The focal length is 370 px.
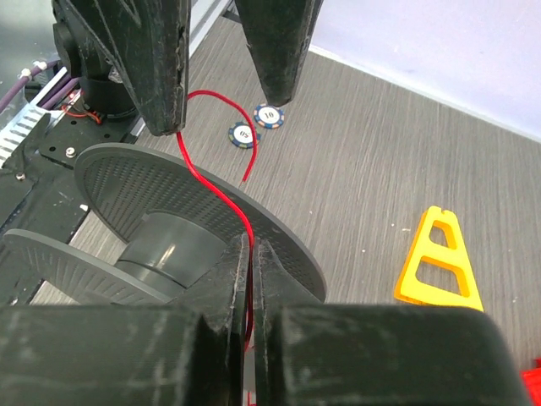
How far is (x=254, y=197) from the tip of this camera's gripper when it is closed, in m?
0.267

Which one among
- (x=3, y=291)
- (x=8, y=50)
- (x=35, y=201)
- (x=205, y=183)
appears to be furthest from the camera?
(x=8, y=50)

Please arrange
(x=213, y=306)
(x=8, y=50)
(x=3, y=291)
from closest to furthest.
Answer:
(x=213, y=306), (x=3, y=291), (x=8, y=50)

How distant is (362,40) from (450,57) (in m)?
0.140

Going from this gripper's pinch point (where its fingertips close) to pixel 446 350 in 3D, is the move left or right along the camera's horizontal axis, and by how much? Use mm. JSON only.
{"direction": "right", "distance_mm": 24}

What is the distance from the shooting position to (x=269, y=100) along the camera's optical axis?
6.77 inches

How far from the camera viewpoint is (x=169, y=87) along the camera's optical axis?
0.381 ft

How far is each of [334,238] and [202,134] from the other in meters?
0.198

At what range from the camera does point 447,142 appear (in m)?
0.531

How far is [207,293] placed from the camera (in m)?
0.086

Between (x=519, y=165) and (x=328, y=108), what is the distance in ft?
0.969

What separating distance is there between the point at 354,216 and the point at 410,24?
0.335m

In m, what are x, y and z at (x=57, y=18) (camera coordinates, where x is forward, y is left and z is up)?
(0.307, 0.184, 0.160)

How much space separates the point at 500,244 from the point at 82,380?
53.1cm

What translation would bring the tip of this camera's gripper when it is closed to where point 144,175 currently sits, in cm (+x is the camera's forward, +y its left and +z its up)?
(5.3, 6.2, 3.3)

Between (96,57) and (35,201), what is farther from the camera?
(35,201)

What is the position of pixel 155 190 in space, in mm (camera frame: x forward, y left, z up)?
(208, 67, 7)

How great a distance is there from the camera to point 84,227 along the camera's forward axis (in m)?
0.353

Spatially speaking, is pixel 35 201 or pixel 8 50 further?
pixel 8 50

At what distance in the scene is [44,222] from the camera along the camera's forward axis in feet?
1.134

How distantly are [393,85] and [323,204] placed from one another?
0.257m

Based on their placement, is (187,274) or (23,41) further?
(23,41)

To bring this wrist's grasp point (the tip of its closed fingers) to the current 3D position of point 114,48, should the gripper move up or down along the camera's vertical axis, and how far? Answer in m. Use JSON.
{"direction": "up", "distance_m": 0.070}

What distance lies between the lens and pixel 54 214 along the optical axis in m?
0.352

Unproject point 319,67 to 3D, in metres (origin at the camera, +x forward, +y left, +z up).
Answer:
(0.546, -0.072, 0.202)

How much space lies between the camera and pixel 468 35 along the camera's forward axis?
0.549 meters

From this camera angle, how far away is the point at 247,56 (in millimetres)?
524
